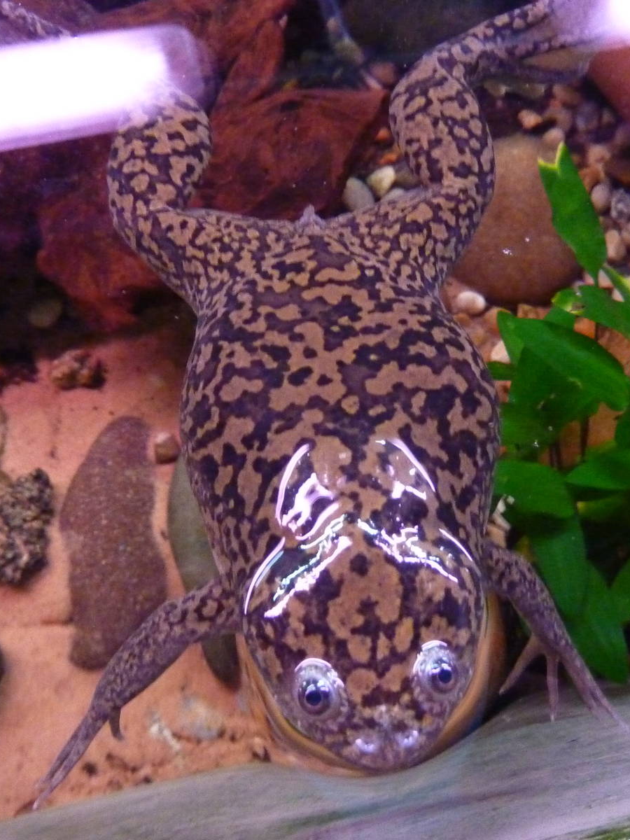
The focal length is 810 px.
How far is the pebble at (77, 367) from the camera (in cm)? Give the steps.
Edges: (49, 369), (105, 369)
Actual size ≈ 2.4 cm
Apparent size = 105 - 49 = 56 px
Depth = focal length · actual size / apparent size = 810 · 2.4 / 56 = 34.7 cm
